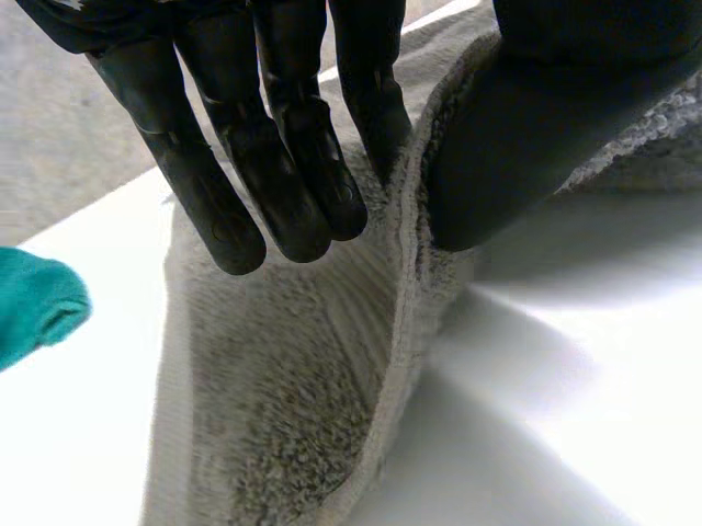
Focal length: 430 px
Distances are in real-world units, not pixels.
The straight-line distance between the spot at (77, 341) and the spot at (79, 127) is 396 mm.
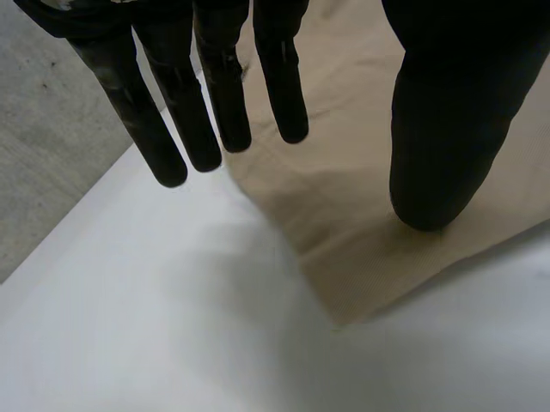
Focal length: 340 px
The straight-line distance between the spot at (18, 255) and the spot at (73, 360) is 376 mm.
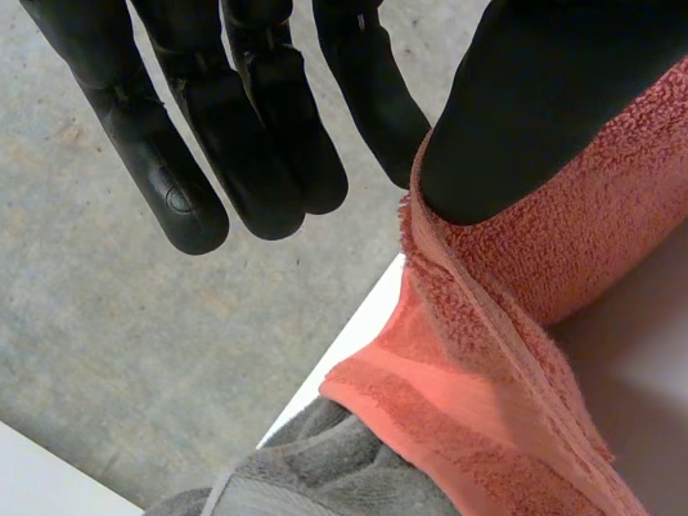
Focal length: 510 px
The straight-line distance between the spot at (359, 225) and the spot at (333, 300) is 103 mm.
